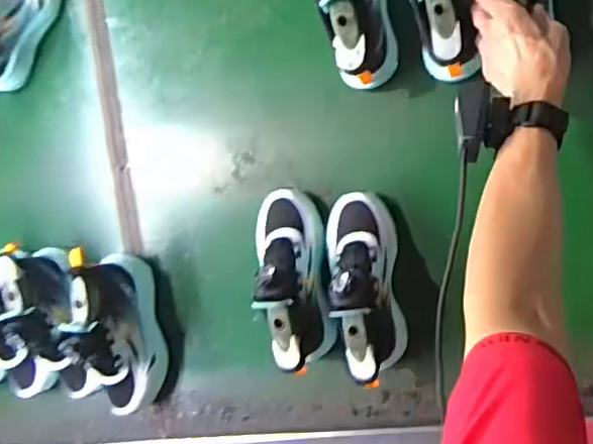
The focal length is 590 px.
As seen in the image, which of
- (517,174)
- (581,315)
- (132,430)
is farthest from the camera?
(132,430)

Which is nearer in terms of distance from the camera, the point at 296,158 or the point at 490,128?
the point at 490,128

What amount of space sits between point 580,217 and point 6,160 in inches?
33.89

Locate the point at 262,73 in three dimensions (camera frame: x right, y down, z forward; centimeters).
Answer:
(-4.1, -19.7, 81.1)

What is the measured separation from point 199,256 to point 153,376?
0.176 metres

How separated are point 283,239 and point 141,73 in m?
0.329

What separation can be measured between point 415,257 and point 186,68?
1.338 feet

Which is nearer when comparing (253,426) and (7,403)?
(253,426)

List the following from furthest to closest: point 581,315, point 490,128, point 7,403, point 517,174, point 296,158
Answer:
point 7,403 → point 296,158 → point 581,315 → point 490,128 → point 517,174

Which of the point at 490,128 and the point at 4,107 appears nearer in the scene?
the point at 490,128

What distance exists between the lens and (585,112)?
25.53 inches

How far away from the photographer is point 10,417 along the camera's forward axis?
3.220ft

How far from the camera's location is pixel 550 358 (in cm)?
32.4

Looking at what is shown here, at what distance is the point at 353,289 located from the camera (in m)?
0.642

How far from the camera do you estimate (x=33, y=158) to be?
0.988 metres

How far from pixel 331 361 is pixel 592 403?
32.0 cm

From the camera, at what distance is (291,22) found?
78.9 centimetres

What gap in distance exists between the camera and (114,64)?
0.862 m

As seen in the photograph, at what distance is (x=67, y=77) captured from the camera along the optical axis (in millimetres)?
940

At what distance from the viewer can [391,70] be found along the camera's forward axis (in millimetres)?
710

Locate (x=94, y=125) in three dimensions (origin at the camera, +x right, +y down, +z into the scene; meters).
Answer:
(-0.297, -0.143, 0.947)

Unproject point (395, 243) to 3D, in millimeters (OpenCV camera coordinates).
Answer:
(124, 27, 722)

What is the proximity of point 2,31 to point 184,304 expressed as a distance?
44.4 cm
